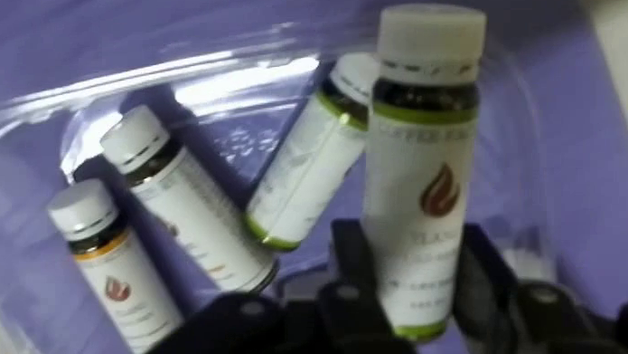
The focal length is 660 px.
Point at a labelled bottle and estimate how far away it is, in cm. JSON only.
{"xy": [423, 161], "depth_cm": 14.5}
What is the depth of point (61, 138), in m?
0.247
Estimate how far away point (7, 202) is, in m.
0.262
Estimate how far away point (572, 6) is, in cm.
21.3
